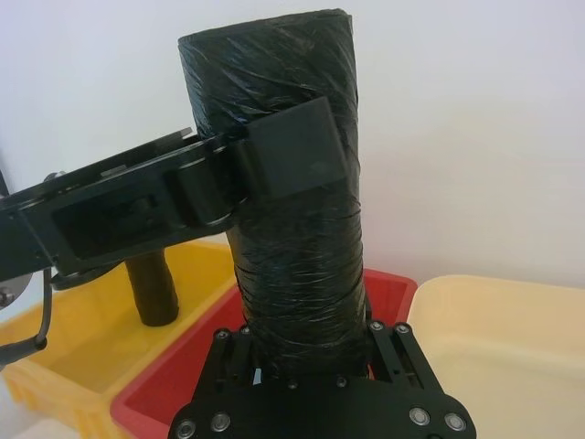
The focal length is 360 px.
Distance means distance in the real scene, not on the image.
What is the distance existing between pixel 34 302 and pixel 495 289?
586mm

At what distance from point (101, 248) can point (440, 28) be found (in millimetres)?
379

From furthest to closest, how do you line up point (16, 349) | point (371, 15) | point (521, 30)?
point (371, 15)
point (521, 30)
point (16, 349)

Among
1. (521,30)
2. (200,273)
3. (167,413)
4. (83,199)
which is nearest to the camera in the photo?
(83,199)

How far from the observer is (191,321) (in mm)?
336

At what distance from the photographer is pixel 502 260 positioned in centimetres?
41.1

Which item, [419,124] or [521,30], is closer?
[521,30]

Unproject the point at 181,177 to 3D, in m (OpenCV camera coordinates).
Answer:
(-0.026, -0.009, 0.083)

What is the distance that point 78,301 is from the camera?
0.409 m

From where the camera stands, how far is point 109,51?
524mm

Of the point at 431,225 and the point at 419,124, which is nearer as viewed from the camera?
the point at 419,124

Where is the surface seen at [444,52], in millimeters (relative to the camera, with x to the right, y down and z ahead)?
(152, -166, 358)

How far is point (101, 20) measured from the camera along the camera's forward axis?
1.672 ft

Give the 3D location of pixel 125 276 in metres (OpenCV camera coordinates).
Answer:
(-0.214, 0.074, 0.459)

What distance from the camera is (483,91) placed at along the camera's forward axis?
0.357 metres

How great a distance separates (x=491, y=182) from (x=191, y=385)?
1.190 feet

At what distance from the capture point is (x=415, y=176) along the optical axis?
1.363 ft

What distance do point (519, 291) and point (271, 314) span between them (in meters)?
0.330

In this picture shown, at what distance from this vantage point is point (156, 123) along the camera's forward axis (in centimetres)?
53.8

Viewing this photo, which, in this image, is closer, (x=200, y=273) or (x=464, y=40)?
(x=464, y=40)

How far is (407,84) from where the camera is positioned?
383 millimetres

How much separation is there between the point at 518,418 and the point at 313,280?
0.303 metres

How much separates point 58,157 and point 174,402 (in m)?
0.560
